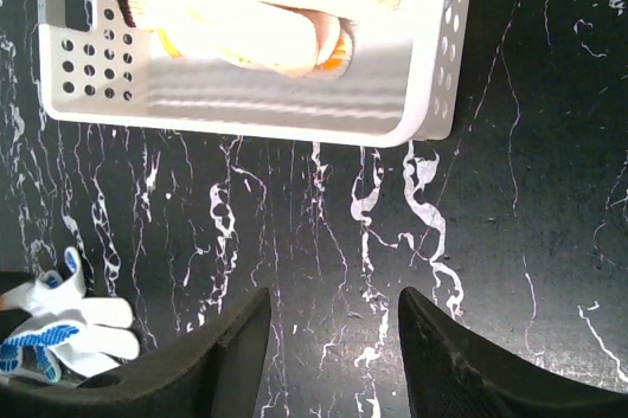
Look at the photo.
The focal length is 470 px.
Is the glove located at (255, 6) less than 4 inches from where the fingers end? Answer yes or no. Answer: no
